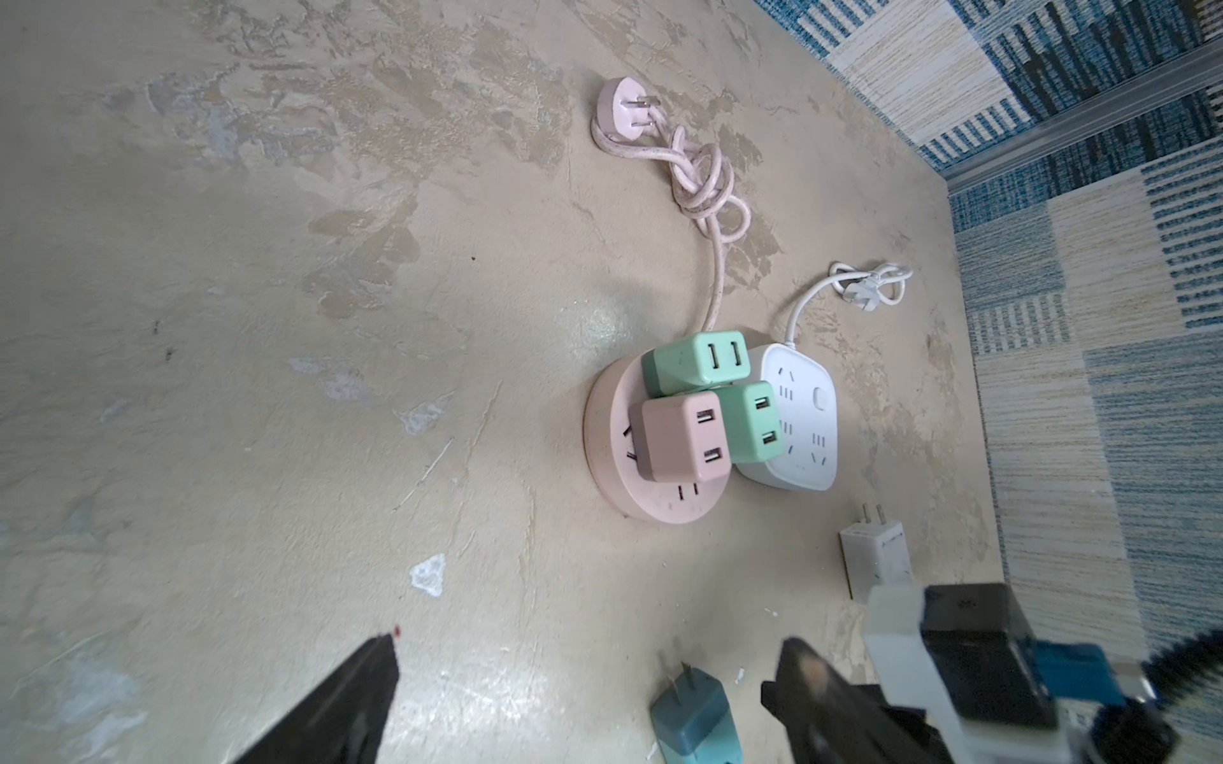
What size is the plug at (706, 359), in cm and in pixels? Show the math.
Actual size ≈ 5.7 cm
Opposite edges: (645, 375), (746, 350)
Size in pixels = sqrt((746 - 645)^2 + (375 - 350)^2) = 104 px
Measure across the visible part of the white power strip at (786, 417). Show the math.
Actual size ≈ 10.1 cm
Opposite edges: (786, 346), (786, 488)
Size in pixels = 488 - 346 = 142 px
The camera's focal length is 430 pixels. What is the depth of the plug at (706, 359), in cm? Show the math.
Depth = focal length * actual size / size in pixels = 430 * 5.7 / 104 = 23.6 cm
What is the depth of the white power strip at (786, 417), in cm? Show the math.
Depth = focal length * actual size / size in pixels = 430 * 10.1 / 142 = 30.6 cm
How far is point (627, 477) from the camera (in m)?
0.236
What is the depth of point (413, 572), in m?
0.200
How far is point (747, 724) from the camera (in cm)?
28.9
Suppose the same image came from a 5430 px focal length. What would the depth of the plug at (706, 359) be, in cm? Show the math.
Depth = focal length * actual size / size in pixels = 5430 * 5.7 / 104 = 297.6 cm
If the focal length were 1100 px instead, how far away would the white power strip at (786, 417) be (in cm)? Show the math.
Depth = focal length * actual size / size in pixels = 1100 * 10.1 / 142 = 78.2 cm
